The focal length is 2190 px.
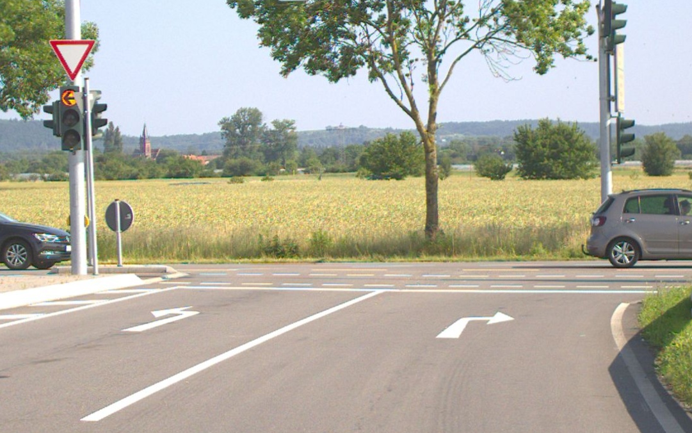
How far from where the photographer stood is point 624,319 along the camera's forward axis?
2742 centimetres

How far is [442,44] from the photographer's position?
64.9m

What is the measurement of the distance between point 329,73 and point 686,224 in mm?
24496

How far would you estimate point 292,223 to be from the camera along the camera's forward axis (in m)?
70.3

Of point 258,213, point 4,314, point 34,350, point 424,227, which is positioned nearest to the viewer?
point 34,350

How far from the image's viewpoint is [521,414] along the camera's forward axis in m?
15.8

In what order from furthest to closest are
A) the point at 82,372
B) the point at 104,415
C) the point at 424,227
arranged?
the point at 424,227
the point at 82,372
the point at 104,415

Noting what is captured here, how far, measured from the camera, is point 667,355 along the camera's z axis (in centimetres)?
2174

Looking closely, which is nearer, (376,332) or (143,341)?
(143,341)

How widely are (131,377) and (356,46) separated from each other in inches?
1922

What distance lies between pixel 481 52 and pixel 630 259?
21.2 m

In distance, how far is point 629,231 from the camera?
144 ft

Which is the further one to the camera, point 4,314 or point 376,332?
point 4,314

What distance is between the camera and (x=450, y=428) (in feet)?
48.2

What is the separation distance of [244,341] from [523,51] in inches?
1600

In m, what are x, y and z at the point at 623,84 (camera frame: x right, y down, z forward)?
(6.92, -3.25, 54.81)

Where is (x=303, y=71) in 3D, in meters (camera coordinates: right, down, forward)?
(-1.27, -4.33, 65.94)

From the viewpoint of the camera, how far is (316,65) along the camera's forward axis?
6564 cm

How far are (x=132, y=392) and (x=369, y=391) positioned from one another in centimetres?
189

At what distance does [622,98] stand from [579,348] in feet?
108

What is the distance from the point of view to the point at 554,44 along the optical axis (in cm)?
6526

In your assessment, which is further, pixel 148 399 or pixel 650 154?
pixel 650 154

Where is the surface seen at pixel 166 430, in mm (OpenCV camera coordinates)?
(-1175, 1385, 14313)
